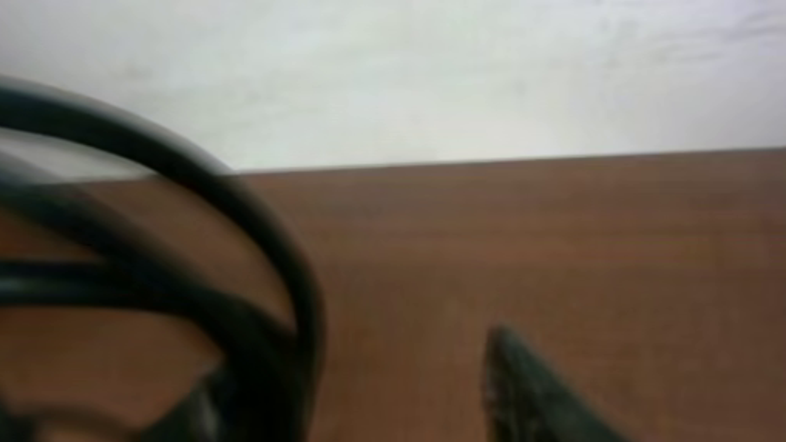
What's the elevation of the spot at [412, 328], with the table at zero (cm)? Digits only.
0.0
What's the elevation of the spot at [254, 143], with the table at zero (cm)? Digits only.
5.1
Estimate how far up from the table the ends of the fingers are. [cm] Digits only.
31.2
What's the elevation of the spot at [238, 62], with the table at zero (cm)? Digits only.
16.9
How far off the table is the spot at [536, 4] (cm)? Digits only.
18.6
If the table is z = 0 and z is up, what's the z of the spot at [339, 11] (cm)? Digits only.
20.8
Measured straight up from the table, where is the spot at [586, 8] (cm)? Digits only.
17.5
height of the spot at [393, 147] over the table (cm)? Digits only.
2.9
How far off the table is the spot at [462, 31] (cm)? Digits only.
16.9
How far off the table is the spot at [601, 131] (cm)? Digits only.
3.4
